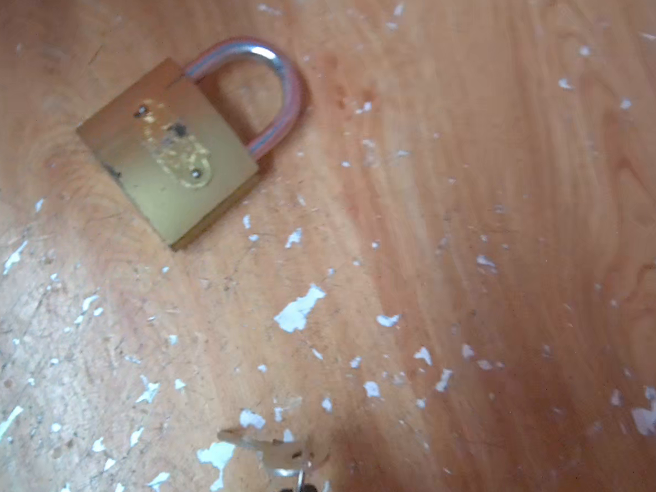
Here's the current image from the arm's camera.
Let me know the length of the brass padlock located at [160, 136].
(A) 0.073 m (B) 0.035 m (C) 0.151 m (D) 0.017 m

(A)

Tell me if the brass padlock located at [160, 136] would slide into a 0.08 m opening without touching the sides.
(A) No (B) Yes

(B)

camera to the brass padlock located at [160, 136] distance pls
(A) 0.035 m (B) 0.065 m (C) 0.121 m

(C)

